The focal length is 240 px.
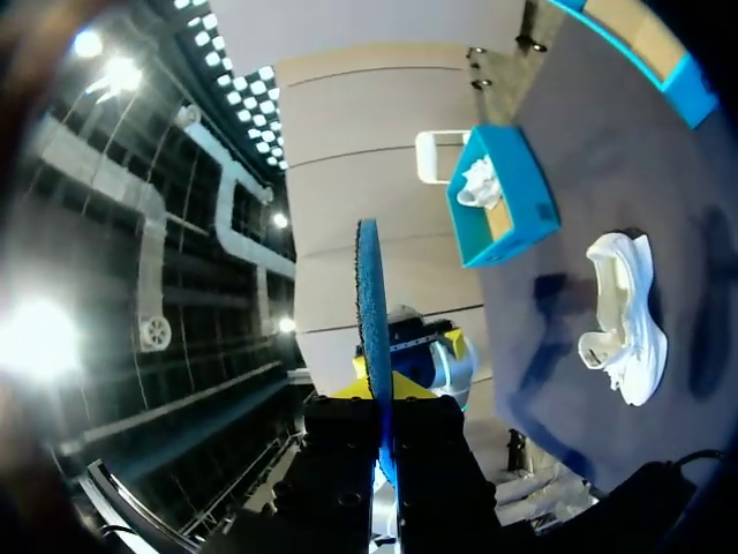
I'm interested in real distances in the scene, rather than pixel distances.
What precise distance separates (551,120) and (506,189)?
0.219 m

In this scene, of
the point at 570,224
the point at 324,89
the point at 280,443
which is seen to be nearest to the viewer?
the point at 570,224

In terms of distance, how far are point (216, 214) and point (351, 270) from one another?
13.711 feet

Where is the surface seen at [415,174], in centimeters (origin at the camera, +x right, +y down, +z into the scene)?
(25.6, -92.3, 190.7)

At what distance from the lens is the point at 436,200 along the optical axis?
1.955 metres

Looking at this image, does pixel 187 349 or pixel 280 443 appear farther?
pixel 280 443

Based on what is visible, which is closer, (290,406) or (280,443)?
(280,443)

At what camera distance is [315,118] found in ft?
5.530

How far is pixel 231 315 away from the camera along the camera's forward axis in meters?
4.459

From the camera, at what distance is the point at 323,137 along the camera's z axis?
1.765 meters

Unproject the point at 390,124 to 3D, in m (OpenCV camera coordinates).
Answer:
(0.041, -1.368, 1.763)

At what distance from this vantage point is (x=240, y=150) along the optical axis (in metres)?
4.344

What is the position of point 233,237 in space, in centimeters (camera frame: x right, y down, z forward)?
(-341.0, -104.5, 462.1)

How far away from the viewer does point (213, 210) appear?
403.1 centimetres

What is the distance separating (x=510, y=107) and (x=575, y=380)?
1.956m

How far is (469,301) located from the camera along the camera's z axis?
1.764 meters

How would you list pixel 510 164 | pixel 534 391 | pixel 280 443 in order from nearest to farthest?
pixel 510 164 → pixel 534 391 → pixel 280 443

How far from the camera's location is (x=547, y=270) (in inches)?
20.81

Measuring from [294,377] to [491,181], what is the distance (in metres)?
6.177

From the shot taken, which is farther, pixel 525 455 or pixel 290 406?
pixel 290 406

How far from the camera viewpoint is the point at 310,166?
1.853 meters

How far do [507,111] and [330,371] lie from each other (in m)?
2.585

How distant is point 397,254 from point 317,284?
2.245 feet
